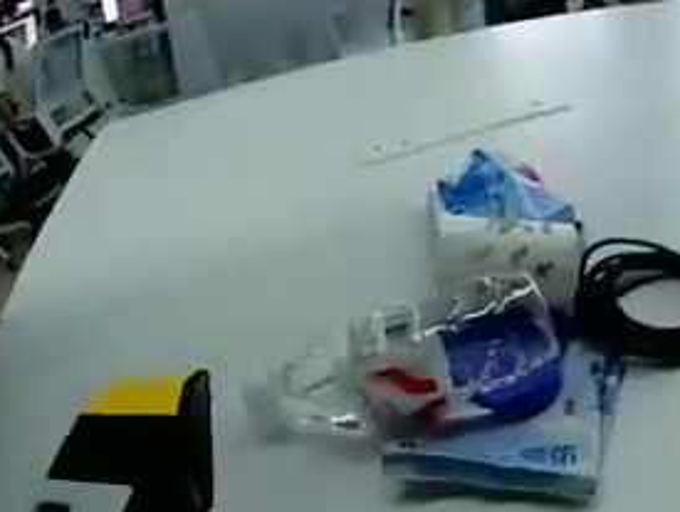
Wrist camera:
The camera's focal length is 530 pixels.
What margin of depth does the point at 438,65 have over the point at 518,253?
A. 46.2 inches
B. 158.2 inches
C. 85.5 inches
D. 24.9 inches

D.

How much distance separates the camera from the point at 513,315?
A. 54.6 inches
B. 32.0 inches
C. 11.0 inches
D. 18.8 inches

C.

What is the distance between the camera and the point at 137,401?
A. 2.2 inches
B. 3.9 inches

B.

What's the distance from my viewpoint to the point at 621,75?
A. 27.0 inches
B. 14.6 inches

A.

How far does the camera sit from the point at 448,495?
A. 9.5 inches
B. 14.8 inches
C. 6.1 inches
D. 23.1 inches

A.

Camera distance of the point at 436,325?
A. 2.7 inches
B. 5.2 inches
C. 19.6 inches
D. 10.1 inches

D.

